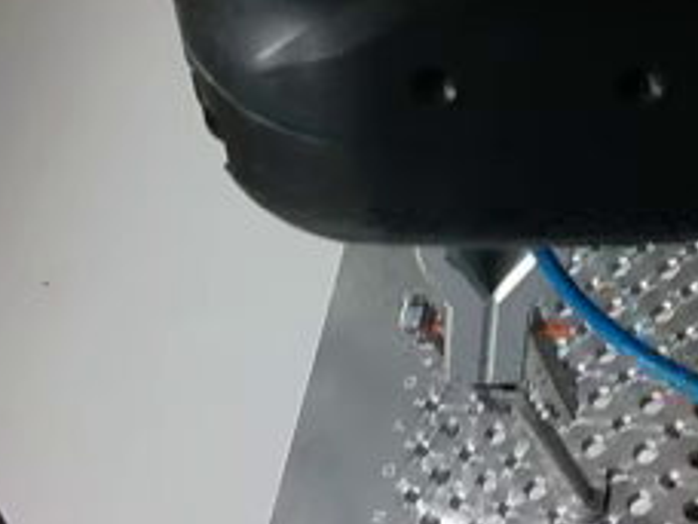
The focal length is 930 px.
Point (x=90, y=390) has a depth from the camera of 1.38 m.
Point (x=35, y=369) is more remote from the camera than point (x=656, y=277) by 1.05 m.
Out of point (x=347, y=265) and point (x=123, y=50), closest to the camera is point (x=347, y=265).
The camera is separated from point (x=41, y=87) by 1.76 m.
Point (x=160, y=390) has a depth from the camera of 1.35 m.
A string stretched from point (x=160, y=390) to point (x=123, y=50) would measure 0.70 m.
